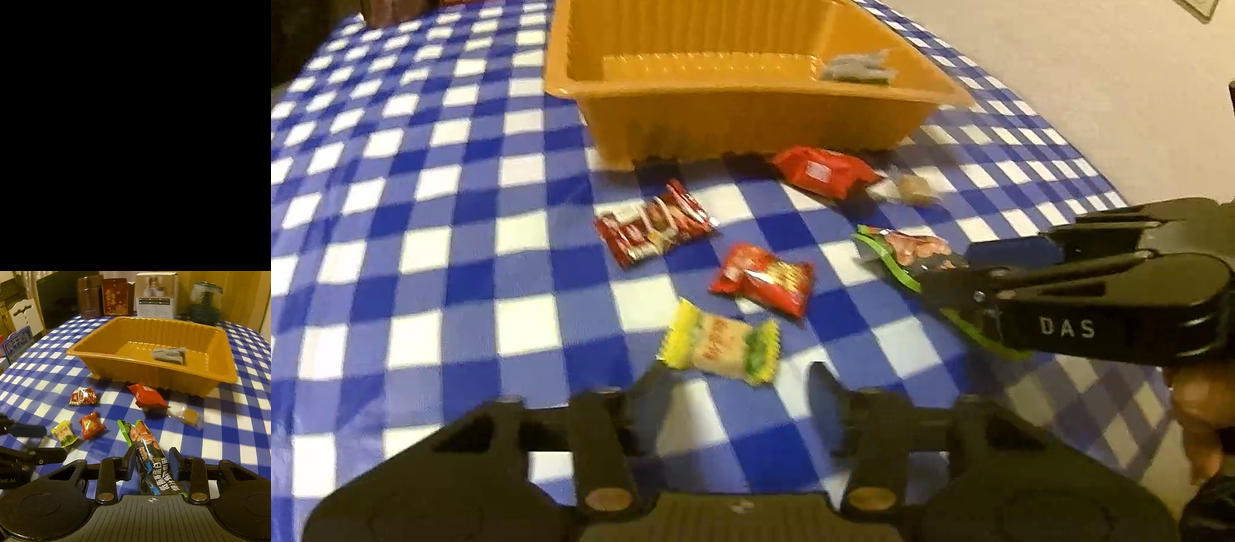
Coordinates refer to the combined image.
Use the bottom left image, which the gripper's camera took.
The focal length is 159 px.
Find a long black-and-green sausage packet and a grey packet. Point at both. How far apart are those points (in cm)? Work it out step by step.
Long black-and-green sausage packet: at (150, 451), depth ≈ 13.3 cm
Grey packet: at (169, 354), depth ≈ 19.3 cm
Gap across the image ≈ 11.0 cm
Depth gap = 19.3 - 13.3 = 6.0 cm
Distance = sqrt(gap across the image^2 + depth gap^2) = sqrt(11.0^2 + 6.0^2) = 12.5 cm
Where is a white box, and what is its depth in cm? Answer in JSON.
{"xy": [156, 296], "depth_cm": 42.7}
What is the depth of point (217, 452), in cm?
18.5
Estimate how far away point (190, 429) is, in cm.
20.8
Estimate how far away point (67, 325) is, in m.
0.51
